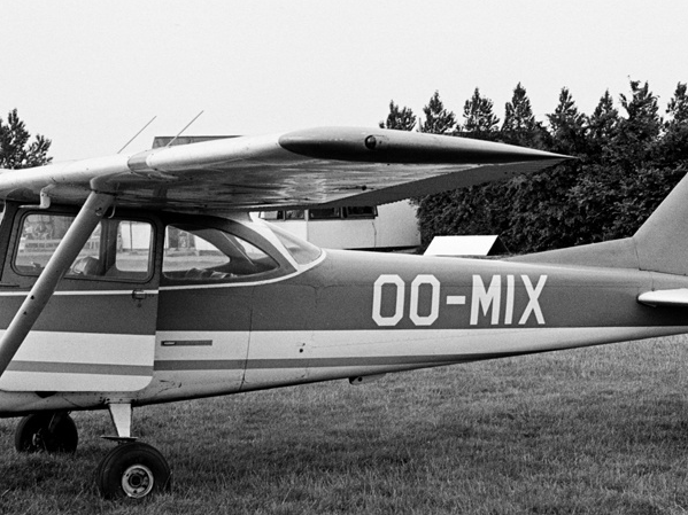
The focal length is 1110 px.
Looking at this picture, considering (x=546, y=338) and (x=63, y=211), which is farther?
(x=546, y=338)

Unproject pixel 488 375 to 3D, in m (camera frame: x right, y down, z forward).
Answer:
(1.51, 1.25, 11.76)

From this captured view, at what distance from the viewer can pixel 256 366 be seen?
7591mm

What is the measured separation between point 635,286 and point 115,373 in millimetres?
4151

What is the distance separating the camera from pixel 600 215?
124 ft

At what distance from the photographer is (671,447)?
8.27 meters

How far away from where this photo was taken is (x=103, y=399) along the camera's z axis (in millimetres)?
7019

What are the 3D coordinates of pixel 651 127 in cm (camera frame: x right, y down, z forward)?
(1036, -436, 3916)

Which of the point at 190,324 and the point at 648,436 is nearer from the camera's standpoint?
the point at 190,324

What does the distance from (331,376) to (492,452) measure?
54.1 inches

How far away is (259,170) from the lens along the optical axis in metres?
6.15

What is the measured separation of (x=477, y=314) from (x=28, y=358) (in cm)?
329

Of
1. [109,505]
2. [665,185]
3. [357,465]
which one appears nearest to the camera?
[109,505]

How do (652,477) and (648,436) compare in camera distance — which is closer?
(652,477)

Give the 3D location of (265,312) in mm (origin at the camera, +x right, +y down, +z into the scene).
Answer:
(-537, 378, 7573)

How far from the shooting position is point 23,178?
653 cm

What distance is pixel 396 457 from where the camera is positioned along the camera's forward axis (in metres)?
8.12

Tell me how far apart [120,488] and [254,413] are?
3.29 meters

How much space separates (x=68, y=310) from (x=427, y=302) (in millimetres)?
2632

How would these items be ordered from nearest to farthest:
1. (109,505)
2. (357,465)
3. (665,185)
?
(109,505), (357,465), (665,185)

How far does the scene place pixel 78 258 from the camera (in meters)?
6.95

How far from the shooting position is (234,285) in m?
7.49

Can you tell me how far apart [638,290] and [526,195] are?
31.2 metres
